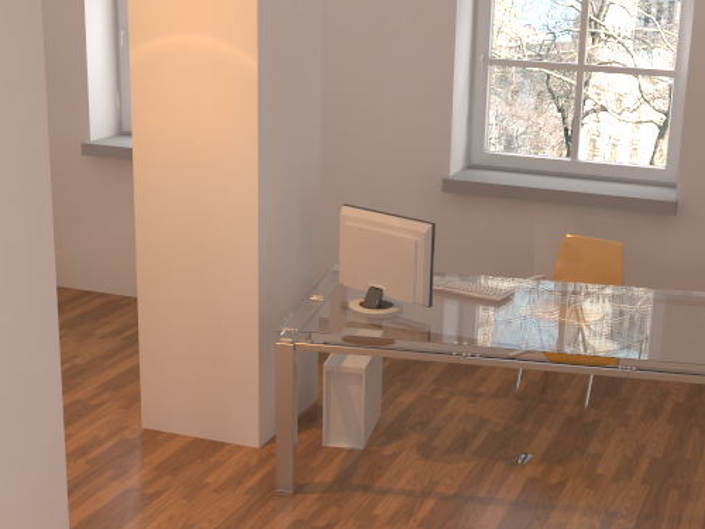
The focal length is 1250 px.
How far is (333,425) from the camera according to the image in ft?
19.5

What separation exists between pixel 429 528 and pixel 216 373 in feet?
4.46

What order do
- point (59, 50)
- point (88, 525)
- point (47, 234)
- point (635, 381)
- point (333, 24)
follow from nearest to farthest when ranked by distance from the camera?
point (47, 234) → point (88, 525) → point (635, 381) → point (333, 24) → point (59, 50)

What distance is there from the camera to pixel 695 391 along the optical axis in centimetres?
675

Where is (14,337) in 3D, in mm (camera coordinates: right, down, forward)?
(-1076, 236, 4044)

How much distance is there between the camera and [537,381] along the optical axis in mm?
6858

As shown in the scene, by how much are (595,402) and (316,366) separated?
58.7 inches

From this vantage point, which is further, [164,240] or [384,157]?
[384,157]

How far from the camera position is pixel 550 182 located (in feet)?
23.5

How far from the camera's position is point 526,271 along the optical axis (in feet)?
23.7

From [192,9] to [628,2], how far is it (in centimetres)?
420

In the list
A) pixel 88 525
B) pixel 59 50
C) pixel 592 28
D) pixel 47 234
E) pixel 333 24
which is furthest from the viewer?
pixel 592 28

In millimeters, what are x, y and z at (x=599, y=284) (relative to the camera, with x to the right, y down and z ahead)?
(1309, 104, 6558)

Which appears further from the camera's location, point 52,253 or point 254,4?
point 254,4

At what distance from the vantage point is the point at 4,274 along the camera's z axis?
13.0 feet

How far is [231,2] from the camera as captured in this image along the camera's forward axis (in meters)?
5.43

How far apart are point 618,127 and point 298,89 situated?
375 cm

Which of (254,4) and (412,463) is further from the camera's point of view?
(412,463)

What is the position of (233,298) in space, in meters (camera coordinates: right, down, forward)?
(-0.54, 0.16, 5.77)

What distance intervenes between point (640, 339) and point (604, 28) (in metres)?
4.15

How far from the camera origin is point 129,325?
25.3 ft

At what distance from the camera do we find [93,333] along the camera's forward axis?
24.7 ft

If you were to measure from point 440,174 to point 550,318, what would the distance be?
78.6 inches
